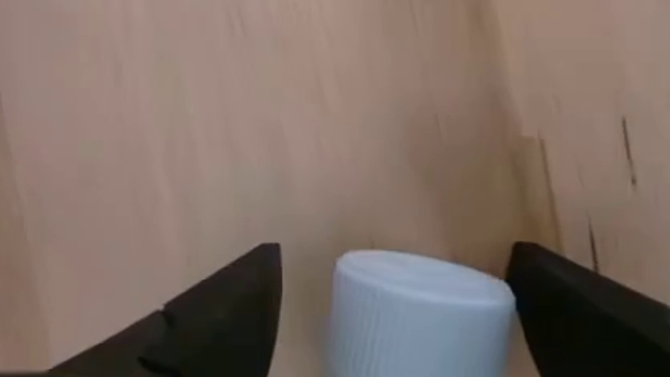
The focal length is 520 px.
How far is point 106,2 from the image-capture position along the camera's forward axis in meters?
0.13

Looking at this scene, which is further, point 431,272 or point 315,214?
point 315,214

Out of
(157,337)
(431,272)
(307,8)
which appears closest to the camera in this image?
(157,337)

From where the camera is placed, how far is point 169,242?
127mm

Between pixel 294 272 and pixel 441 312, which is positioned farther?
pixel 294 272

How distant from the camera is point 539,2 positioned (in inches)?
4.14

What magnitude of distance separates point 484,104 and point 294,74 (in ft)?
0.14

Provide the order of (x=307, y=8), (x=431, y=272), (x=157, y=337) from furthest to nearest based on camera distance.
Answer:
(x=307, y=8), (x=431, y=272), (x=157, y=337)

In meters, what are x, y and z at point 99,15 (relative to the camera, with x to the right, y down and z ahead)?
(-0.058, -0.043, 0.128)

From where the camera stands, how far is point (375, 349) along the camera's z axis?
89 millimetres

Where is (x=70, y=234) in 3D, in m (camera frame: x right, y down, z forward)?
(-0.067, 0.012, 0.133)

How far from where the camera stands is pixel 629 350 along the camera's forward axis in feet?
0.22

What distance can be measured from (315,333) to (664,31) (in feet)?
0.32

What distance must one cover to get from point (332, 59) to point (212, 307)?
0.208ft

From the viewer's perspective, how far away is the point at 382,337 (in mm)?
88

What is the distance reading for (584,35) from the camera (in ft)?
0.34

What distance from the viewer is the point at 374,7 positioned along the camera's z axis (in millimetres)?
113

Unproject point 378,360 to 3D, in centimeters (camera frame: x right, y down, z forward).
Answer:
(0.8, 2.9, 8.9)

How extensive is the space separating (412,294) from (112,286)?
8.2 cm

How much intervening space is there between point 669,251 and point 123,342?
0.332 ft

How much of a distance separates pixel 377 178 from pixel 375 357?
0.04m

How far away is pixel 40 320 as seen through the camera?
0.14 meters

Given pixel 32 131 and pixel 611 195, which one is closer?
pixel 611 195
